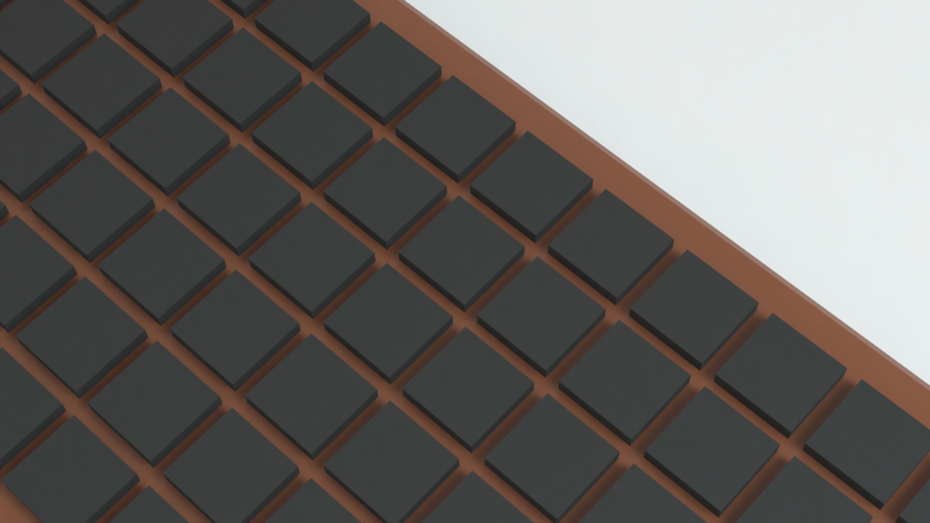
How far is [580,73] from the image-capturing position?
33.1cm

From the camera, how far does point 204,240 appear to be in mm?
297

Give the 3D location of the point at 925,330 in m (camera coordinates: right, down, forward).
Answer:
(0.085, 0.013, 0.302)

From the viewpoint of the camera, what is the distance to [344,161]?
30.5 centimetres

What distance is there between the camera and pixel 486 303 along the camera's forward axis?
0.952 ft

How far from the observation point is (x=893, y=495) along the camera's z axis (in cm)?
27.2

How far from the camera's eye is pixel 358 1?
12.73 inches

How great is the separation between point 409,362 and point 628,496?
0.146 ft

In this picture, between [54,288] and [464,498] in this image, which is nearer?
[464,498]

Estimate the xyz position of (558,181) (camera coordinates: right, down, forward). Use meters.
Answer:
(0.017, -0.015, 0.299)

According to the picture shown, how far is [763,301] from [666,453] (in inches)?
1.41

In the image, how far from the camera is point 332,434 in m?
0.275

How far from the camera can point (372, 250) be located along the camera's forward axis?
0.292 metres

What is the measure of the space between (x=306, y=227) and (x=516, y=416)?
0.052m

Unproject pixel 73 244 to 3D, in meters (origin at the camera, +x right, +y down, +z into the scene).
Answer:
(-0.070, -0.003, 0.294)

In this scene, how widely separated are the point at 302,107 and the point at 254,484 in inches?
2.99

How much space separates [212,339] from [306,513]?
3.7 cm

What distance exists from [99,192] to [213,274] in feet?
0.090

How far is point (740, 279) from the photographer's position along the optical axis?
0.292 meters

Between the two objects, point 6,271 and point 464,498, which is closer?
point 464,498
